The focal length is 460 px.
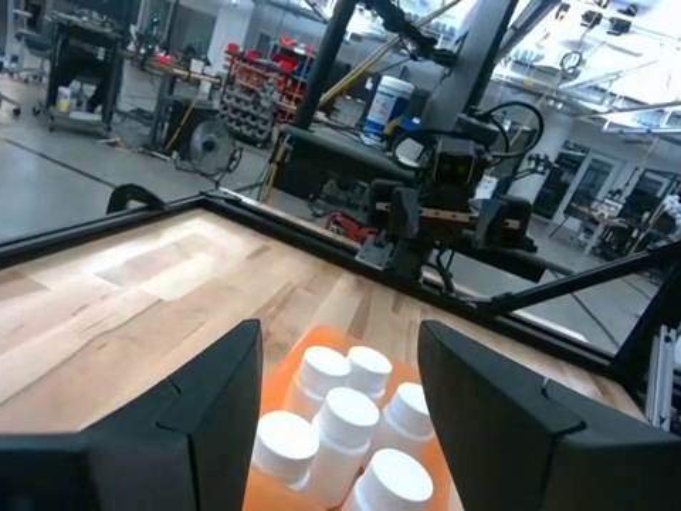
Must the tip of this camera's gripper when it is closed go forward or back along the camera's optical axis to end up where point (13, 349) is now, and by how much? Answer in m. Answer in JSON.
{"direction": "forward", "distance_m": 0.213}

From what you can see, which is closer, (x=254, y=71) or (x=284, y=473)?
(x=284, y=473)

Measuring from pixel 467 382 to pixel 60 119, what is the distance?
15.067ft

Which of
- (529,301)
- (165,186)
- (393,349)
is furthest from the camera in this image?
(165,186)

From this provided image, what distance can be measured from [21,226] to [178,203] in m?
1.865

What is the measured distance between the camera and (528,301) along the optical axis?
71.9cm

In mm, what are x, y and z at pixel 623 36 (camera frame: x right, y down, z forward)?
(2541, -1980, 4365)

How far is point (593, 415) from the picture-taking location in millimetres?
66

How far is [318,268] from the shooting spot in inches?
28.04

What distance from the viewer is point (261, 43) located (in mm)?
4436

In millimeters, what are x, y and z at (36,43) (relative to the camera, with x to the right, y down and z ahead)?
(-2541, -1776, 3607)

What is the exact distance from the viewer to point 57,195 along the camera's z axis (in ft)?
8.409

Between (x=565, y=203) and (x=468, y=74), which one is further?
(x=565, y=203)

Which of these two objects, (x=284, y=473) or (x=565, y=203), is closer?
(x=284, y=473)

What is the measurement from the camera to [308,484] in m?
0.267

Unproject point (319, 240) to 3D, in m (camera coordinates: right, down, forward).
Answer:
(-0.038, -0.026, 0.801)

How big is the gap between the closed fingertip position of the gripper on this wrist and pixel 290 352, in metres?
0.364

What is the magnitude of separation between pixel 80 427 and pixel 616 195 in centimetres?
508.2

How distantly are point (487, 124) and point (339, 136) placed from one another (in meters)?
0.671

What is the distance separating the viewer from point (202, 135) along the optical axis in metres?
3.855

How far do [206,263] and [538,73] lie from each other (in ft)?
15.697

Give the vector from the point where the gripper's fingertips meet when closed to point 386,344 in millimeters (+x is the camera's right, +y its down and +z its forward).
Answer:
(53, 86, 445)

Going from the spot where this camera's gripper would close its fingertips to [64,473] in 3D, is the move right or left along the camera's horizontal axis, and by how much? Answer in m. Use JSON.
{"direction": "left", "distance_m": 0.022}

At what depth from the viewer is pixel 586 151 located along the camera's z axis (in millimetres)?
4551

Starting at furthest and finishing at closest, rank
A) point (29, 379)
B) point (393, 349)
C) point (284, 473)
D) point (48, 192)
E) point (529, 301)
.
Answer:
1. point (48, 192)
2. point (529, 301)
3. point (393, 349)
4. point (29, 379)
5. point (284, 473)

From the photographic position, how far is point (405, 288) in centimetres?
74.4

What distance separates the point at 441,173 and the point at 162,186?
10.536ft
